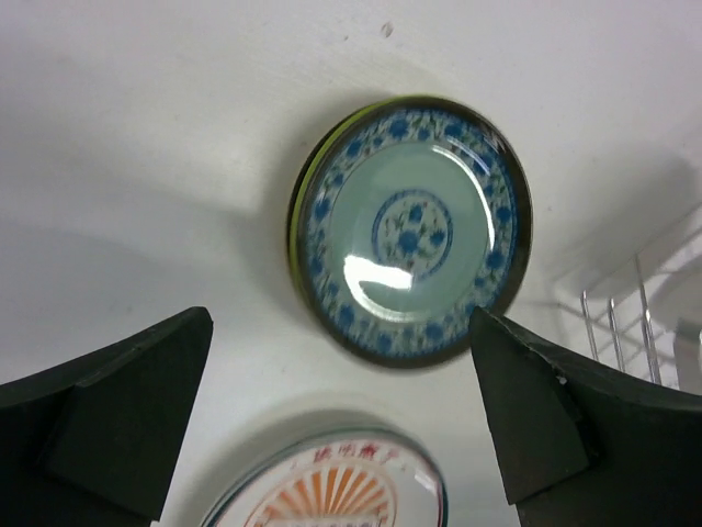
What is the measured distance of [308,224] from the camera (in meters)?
0.210

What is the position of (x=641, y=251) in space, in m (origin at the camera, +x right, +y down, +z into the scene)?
(0.249, -0.015, 0.368)

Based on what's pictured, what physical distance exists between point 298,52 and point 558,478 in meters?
0.218

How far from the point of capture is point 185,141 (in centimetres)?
20.9

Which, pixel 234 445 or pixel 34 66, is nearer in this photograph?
pixel 34 66

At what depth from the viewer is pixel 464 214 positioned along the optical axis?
251mm

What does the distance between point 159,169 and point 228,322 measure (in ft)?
0.284

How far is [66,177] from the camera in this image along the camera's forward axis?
193 mm

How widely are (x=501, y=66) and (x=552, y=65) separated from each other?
4.4 cm

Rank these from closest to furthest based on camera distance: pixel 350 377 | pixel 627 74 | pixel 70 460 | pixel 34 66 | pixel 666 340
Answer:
pixel 70 460 → pixel 34 66 → pixel 350 377 → pixel 627 74 → pixel 666 340

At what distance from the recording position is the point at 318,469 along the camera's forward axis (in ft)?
0.880

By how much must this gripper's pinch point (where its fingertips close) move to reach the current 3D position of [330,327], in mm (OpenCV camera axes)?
(-6, 14, 73)

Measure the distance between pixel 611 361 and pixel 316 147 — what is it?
0.332 m

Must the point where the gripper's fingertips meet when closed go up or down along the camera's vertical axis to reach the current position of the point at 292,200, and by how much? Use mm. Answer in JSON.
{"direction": "up", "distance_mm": 51}

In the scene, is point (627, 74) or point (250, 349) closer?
point (250, 349)

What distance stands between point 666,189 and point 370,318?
1.001 ft

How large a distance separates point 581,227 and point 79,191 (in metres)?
0.334

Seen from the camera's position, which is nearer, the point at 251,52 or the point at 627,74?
the point at 251,52

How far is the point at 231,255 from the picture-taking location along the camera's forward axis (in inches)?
9.03

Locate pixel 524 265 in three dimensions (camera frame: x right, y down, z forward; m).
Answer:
(0.106, -0.003, 0.264)

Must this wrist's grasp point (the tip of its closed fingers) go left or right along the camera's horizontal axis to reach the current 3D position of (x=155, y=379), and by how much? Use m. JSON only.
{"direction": "left", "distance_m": 0.045}

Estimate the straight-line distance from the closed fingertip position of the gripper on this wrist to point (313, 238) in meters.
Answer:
0.073

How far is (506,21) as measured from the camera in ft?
0.881

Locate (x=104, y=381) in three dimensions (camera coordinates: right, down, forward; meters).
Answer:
(-0.051, 0.023, 0.087)

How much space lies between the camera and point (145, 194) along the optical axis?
0.207 metres

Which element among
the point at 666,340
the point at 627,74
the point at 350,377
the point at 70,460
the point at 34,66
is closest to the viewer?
the point at 70,460

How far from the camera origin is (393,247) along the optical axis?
0.238m
